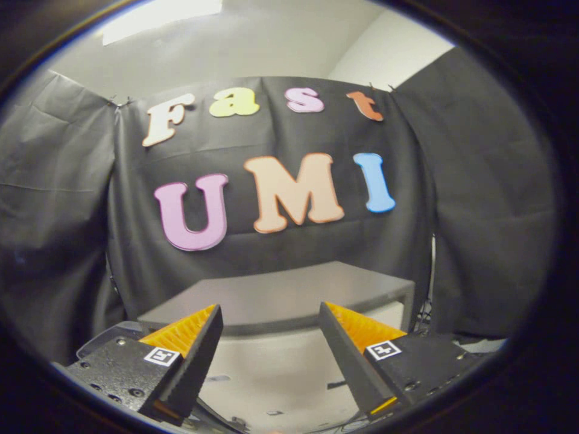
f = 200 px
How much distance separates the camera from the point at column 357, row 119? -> Somewhere near 31.6 inches.
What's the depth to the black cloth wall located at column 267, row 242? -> The depth is 25.9 inches.
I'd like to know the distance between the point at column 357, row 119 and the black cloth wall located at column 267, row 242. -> Around 30.4 inches.
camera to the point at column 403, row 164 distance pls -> 31.8 inches from the camera.
